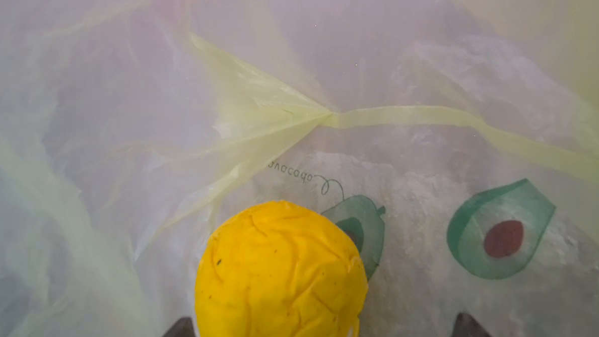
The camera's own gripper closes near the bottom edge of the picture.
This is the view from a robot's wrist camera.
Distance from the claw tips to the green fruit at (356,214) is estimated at 9 cm.
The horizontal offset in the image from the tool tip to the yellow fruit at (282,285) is 1 cm left.
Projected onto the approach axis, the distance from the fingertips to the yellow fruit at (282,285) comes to 2 cm.
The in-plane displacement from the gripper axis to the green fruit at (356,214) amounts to 2 cm right and 3 cm down.
